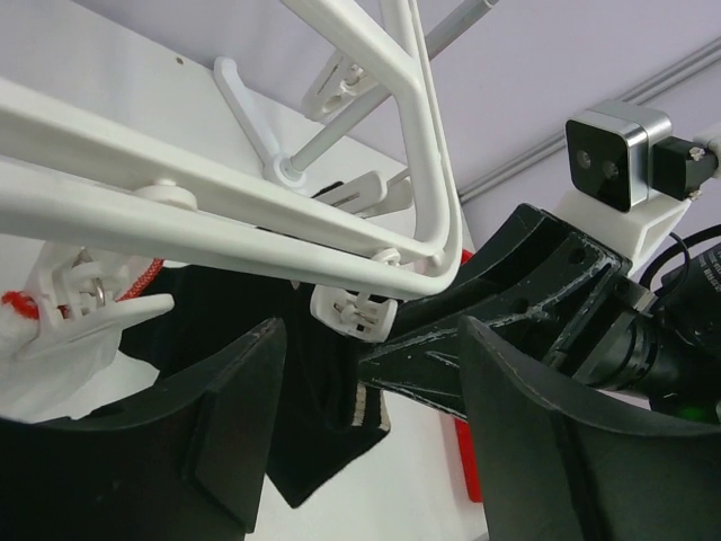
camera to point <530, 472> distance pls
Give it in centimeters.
Around 8.1 centimeters.

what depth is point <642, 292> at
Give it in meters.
Somewhere near 0.190 meters.

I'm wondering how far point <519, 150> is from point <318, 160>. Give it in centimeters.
Just about 52.5 centimeters.

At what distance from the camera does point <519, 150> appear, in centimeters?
Approximately 101.5 centimeters.

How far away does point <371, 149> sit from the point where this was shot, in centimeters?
Close to 89.0 centimeters.

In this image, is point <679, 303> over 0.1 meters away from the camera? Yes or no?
yes

